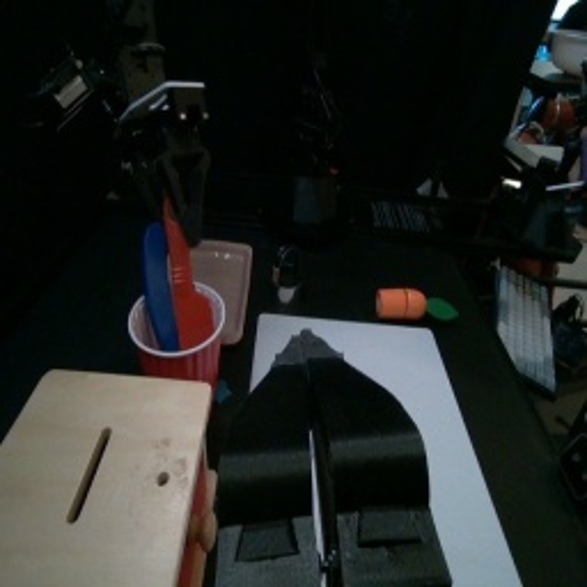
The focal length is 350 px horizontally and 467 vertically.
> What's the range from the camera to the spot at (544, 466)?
Looks like 38.1 cm.
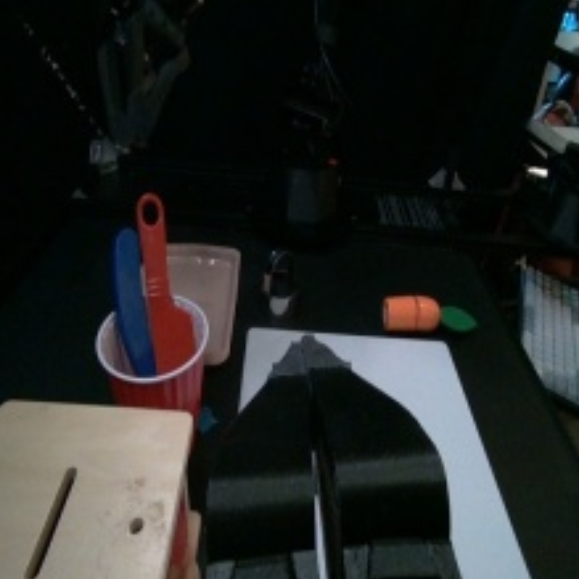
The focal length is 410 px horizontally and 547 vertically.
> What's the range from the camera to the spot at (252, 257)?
Looks like 61.9 cm.
